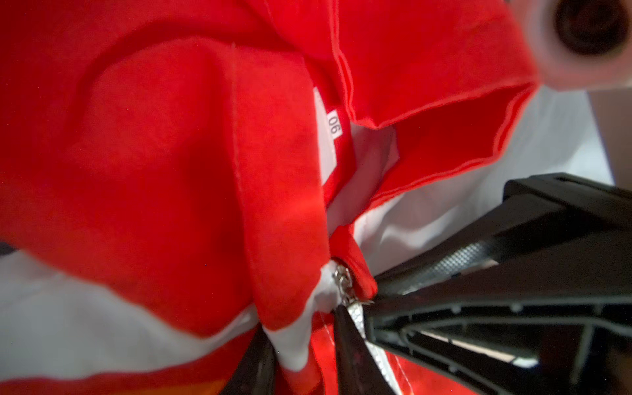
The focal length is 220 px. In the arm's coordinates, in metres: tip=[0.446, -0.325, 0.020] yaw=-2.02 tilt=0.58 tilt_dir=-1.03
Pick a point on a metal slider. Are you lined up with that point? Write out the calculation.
Metal slider: at (343, 284)
Going straight down, the gripper lands at: (311, 318)
Offset right in the image: about 0.011 m
Offset up in the image: about 0.015 m
Image right, in the arm's axes = (cos(yaw), sin(yaw)) = (cos(-2.02), sin(-2.02)) = (-0.434, -0.901)
Image up, in the arm's axes = (-sin(yaw), cos(yaw)) = (0.901, -0.434)
Move = offset right * image right + offset up * image up = 0.011 * (-0.434, -0.901) + 0.015 * (0.901, -0.434) = (0.009, -0.016) m
Goal = tip + move = (0.446, -0.325) + (0.009, -0.016) = (0.455, -0.341) m
Distance to move = sqrt(0.009^2 + (-0.016)^2) = 0.018 m
Lined up (within 0.02 m)? 0.018 < 0.02, so yes
